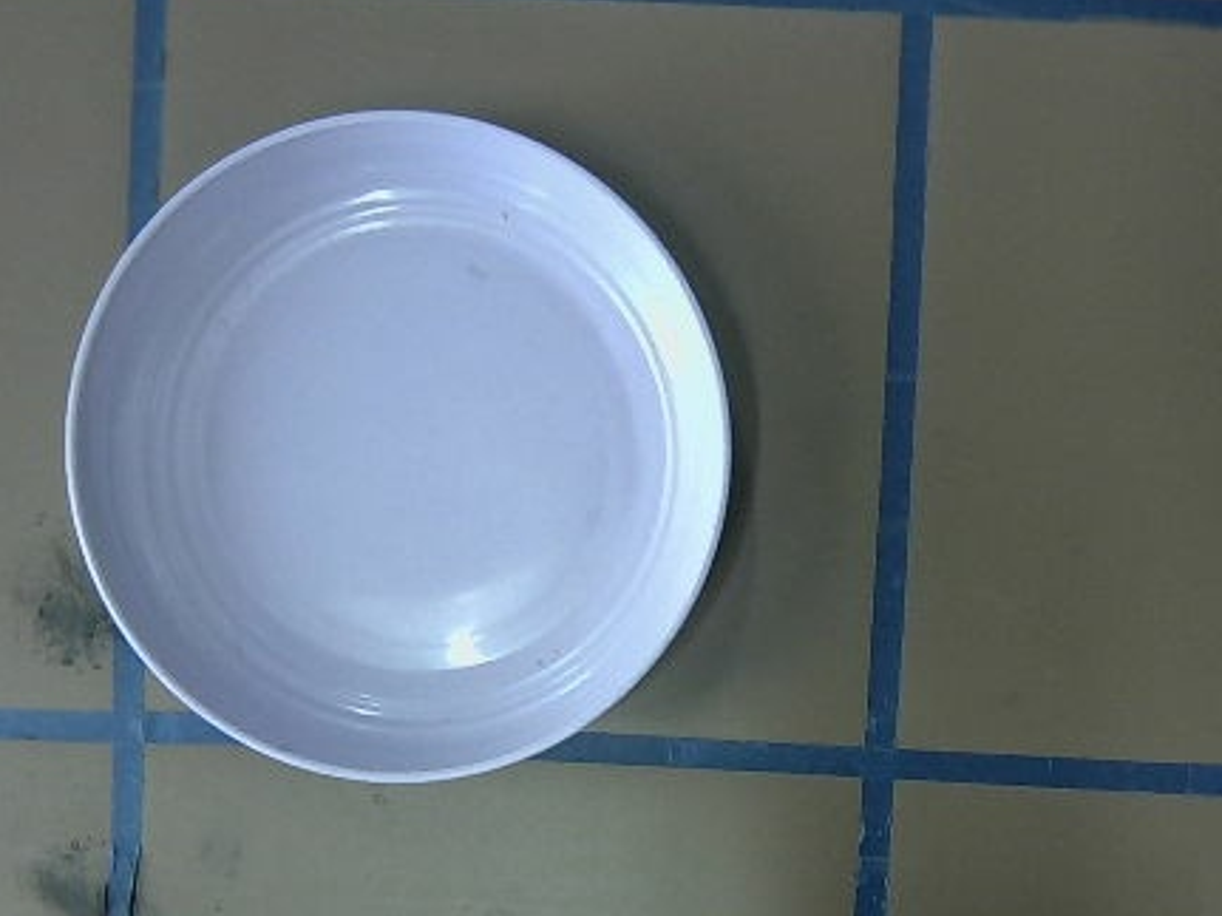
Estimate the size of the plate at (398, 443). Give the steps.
Actual size ≈ 19.6 cm
Edges: (398, 112), (398, 781)
Size in pixels = 781 - 112 = 669 px
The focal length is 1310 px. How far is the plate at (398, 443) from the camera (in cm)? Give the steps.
Depth = focal length × actual size / size in pixels = 1310 × 19.6 / 669 = 38.4 cm
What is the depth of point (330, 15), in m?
0.406
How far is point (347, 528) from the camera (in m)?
0.409
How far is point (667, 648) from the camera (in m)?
0.411
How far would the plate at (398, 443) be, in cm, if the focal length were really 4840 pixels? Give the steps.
Depth = focal length × actual size / size in pixels = 4840 × 19.6 / 669 = 141.8 cm
